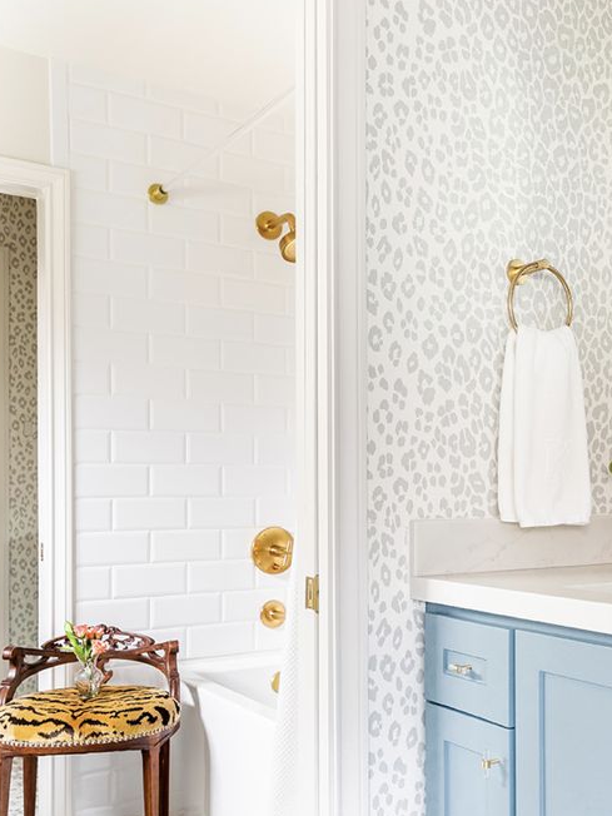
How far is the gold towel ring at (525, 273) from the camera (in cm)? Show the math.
Endpoints: (515, 260), (515, 330)
Actual span ≈ 15.0 cm
Apparent span = 330 − 260 = 70 px
Focal length ≈ 890 px
Depth = focal length × actual span / apparent span = 890 × 15.0 / 70 = 190.7 cm
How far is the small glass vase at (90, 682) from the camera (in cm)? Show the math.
Endpoints: (91, 660), (91, 699)
Actual span ≈ 12.0 cm
Apparent span = 699 − 660 = 39 px
Depth = focal length × actual span / apparent span = 890 × 12.0 / 39 = 273.8 cm
